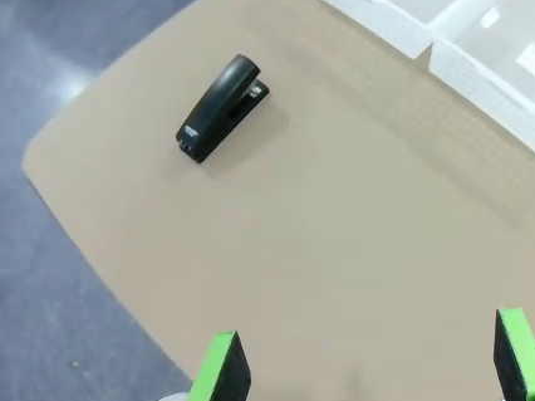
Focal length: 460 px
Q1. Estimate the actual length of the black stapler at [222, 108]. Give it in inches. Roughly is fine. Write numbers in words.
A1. Five inches

